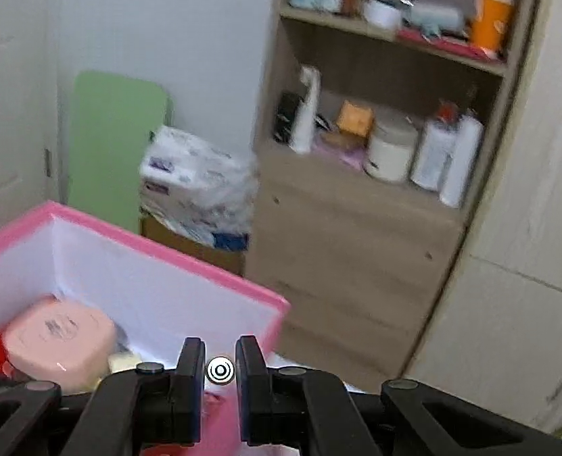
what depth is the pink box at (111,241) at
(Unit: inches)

14.2 inches or so.

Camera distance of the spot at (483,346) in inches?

40.8 inches.

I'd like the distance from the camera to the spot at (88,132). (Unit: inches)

62.8 inches.

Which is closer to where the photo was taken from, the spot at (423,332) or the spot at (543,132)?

The spot at (543,132) sits closer.

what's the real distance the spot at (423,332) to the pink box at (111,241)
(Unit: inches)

About 36.0 inches, straight-line.

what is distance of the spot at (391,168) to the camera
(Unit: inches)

41.2 inches, roughly.

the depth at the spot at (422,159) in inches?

Close to 40.7 inches.

